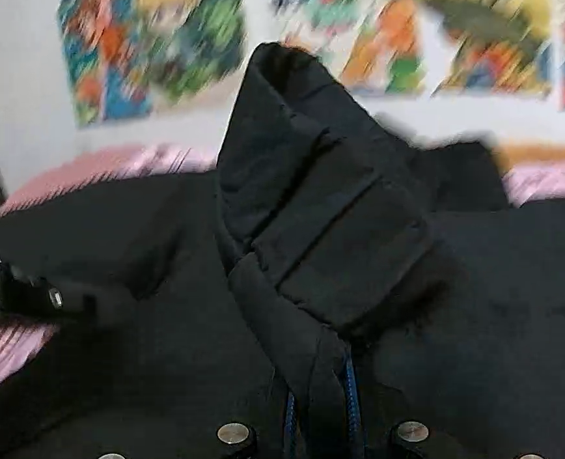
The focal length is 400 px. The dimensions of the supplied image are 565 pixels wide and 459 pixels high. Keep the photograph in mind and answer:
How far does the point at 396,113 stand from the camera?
71.8cm

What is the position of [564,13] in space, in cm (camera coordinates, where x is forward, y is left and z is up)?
(52.9, -50.7, 41.5)

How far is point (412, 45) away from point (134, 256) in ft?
1.961

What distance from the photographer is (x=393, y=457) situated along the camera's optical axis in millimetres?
65

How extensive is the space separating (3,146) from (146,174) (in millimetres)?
976

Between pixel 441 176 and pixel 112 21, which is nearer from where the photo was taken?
pixel 441 176

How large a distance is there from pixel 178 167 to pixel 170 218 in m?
0.143

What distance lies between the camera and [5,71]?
926 mm

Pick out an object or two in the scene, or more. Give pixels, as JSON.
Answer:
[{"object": "dark jacket", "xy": [474, 294]}]

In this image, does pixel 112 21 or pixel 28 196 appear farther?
pixel 112 21

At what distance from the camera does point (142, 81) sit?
0.822 metres

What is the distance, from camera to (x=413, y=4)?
2.029ft

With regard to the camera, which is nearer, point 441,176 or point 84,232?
point 84,232

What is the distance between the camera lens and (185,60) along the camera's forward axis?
30.61 inches

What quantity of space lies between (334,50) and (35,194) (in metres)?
0.559

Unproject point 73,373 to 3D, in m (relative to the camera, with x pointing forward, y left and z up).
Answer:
(0.258, 0.158, -0.104)

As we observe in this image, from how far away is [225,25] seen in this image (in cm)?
72.5

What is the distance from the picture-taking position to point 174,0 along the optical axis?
0.725 metres
